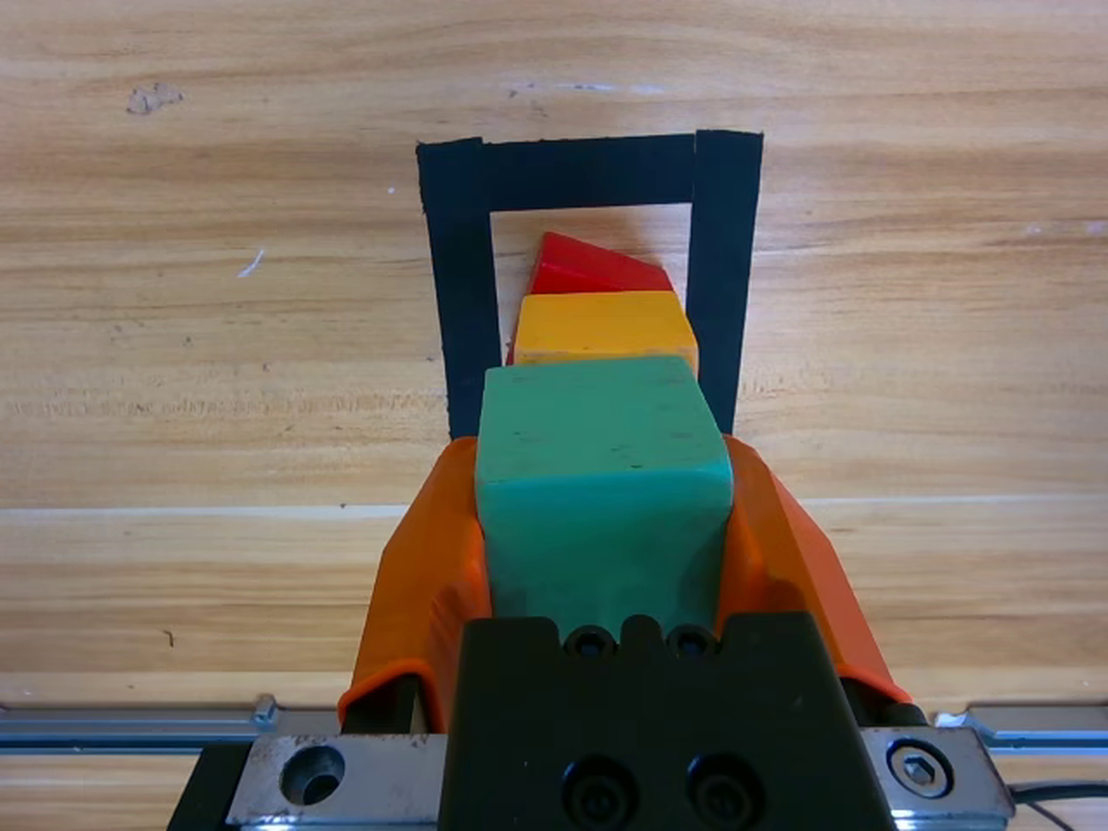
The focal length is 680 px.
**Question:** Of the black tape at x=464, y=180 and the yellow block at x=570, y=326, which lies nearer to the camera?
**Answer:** the yellow block

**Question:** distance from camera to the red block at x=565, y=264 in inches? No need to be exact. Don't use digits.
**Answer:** eight inches

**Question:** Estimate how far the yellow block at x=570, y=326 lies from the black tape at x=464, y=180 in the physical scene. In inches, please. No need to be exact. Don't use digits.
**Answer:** three inches

